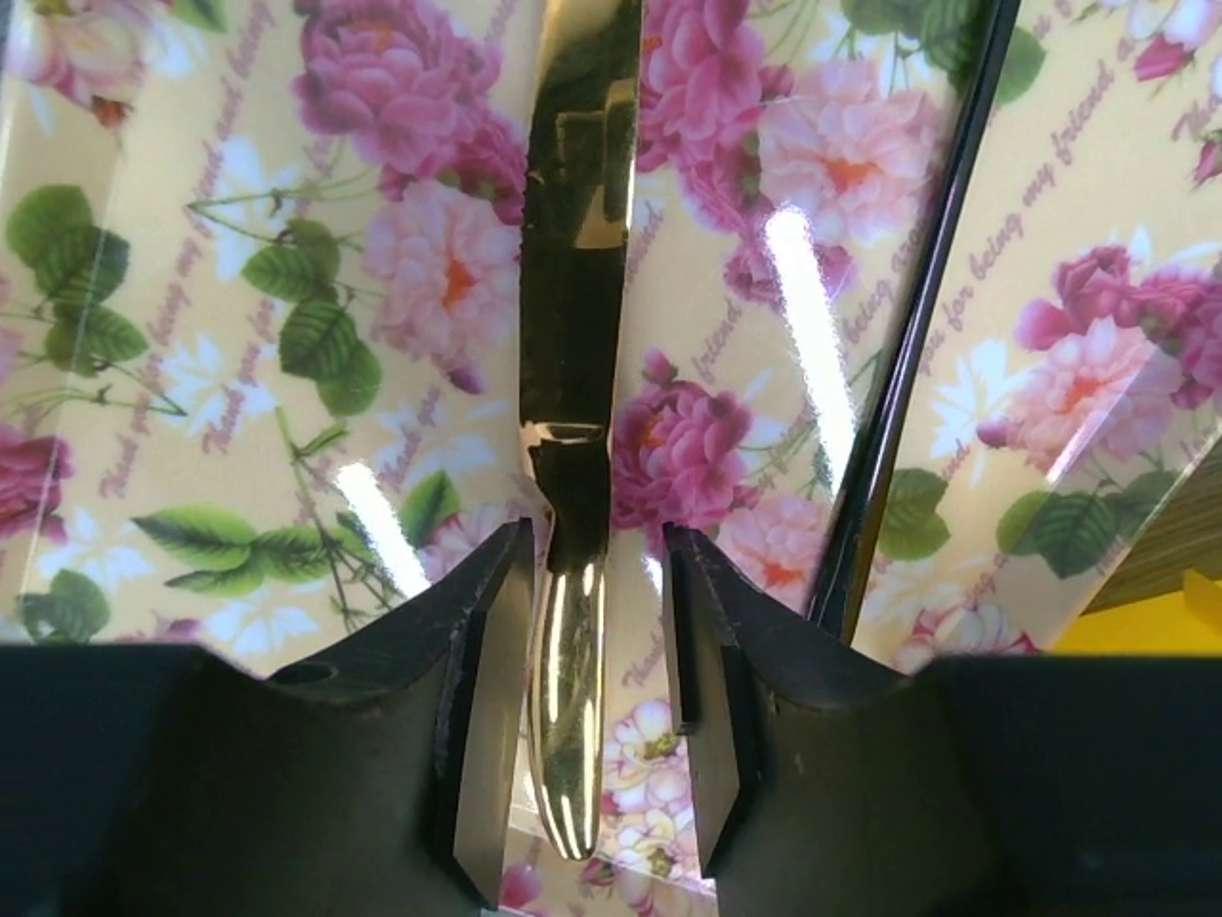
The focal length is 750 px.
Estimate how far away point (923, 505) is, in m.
0.156
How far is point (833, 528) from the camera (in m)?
0.157
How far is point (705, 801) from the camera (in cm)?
9.8
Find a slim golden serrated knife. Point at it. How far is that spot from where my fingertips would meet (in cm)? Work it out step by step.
Where the fingertips would meet: pixel (599, 548), depth ~ 14.9 cm
Slim golden serrated knife: pixel (583, 125), depth ~ 12.4 cm
Ahead = object depth - fingertip depth = 12.4 - 14.9 = -2.5 cm
Right of the fingertips ~ -0.2 cm
Down from the fingertips ~ -7.3 cm
Straight-line distance = sqrt(ahead**2 + right**2 + down**2) = sqrt((-2.5)**2 + (-0.2)**2 + (-7.3)**2) = 7.7 cm
